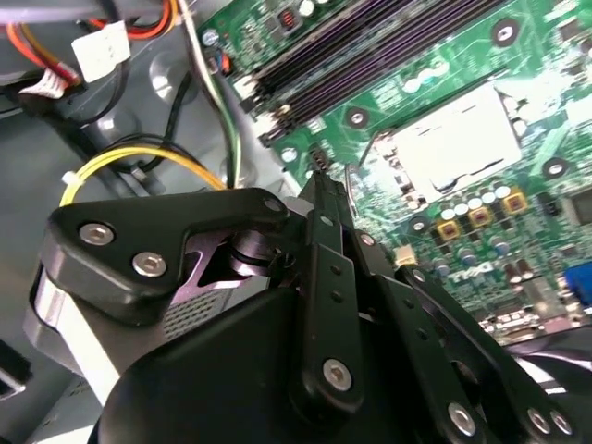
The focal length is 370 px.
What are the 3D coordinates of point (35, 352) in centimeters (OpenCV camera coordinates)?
(-11.1, 5.7, 15.5)

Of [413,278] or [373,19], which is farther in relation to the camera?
[373,19]

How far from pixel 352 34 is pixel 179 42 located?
96 millimetres

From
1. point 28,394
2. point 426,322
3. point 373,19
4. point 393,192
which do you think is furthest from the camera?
point 393,192

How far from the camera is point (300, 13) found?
0.166m

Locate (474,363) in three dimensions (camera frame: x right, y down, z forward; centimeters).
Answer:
(4.7, 3.8, 9.5)

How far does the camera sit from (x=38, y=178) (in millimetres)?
201

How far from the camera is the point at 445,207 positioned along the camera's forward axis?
0.209 metres

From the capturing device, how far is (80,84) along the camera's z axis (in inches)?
6.61

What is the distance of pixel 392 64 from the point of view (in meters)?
0.175

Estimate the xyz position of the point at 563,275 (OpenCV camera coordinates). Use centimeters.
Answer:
(16.3, 3.3, 21.9)

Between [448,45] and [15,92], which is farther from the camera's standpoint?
[448,45]

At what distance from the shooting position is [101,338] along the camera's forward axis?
6.8cm

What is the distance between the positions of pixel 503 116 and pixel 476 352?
133mm

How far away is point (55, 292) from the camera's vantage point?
0.239ft

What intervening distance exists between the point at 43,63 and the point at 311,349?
0.150 metres

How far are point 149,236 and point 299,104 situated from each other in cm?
13.4

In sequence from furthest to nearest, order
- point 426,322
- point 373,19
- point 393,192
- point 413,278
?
point 393,192 > point 373,19 > point 413,278 > point 426,322

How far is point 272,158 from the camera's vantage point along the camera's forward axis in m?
0.225

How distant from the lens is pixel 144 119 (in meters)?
0.228

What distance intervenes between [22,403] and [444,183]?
0.216m

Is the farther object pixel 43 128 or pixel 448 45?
pixel 43 128

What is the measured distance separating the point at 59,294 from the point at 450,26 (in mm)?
181
